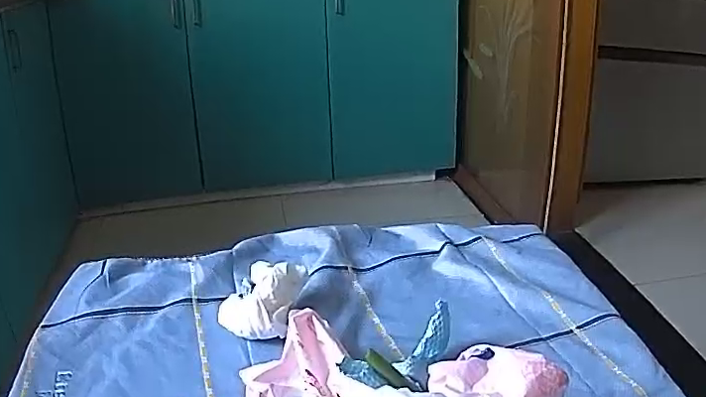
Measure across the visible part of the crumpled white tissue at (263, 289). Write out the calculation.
Real size ≈ 6.6 cm
Endpoints: (244, 338), (274, 263)
Size in pixels = √((274 − 244)² + (338 − 263)²) = 81 px
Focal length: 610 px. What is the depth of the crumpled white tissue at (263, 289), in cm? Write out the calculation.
Depth = focal length × real size / size in pixels = 610 × 6.6 / 81 = 49.7 cm
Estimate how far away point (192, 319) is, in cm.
52.5
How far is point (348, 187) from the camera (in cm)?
200.7
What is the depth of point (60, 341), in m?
0.487
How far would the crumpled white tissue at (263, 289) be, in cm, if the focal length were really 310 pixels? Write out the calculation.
Depth = focal length × real size / size in pixels = 310 × 6.6 / 81 = 25.3 cm
